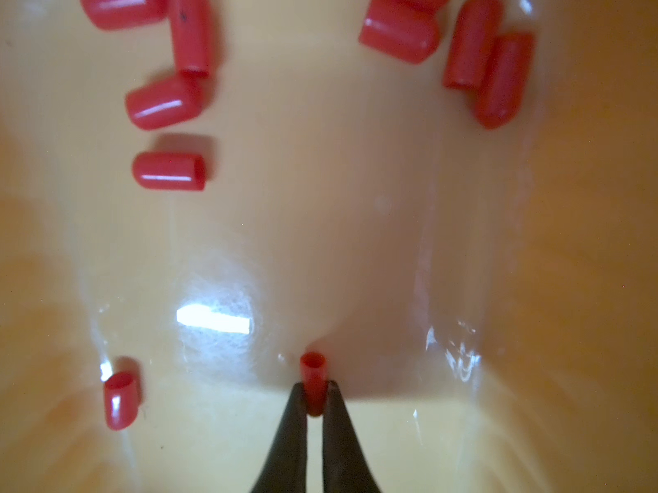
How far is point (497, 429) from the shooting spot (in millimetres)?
100

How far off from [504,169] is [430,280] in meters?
0.035

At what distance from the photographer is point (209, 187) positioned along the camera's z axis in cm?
7.6

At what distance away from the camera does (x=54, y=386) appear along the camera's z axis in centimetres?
8.0

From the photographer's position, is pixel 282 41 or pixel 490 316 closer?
pixel 282 41

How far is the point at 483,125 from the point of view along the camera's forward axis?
7.4 centimetres

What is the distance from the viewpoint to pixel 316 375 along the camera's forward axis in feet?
0.292

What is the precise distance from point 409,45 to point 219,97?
0.048 m

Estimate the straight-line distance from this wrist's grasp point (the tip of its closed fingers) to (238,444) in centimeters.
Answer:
3.9

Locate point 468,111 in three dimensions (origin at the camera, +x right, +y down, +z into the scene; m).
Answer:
(0.036, -0.033, 0.074)

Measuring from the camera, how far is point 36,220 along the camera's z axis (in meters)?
0.070

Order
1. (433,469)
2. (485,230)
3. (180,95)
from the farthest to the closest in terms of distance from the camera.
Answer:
1. (433,469)
2. (485,230)
3. (180,95)

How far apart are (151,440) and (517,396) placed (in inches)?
5.19

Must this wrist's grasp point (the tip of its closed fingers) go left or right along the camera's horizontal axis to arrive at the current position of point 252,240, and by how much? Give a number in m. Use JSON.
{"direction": "left", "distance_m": 0.018}

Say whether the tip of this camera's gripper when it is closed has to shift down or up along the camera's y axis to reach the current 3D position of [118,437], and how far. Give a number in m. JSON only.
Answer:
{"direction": "down", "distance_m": 0.019}

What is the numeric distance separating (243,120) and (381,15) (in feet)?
0.131

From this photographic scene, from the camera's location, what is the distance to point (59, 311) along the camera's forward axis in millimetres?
78

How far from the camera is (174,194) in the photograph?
77mm

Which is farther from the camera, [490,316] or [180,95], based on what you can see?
[490,316]

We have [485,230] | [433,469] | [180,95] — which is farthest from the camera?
[433,469]

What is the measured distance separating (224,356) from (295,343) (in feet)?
0.083

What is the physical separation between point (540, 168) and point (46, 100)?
13.2 cm

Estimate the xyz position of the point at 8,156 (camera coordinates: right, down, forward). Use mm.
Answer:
(-81, -21, 65)

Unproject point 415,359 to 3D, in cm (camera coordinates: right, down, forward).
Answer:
(2.9, 3.6, 9.7)

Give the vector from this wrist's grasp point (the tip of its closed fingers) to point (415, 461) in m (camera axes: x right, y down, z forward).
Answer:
(0.038, 0.029, 0.015)

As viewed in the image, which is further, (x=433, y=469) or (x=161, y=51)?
(x=433, y=469)

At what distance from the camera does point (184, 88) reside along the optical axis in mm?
64
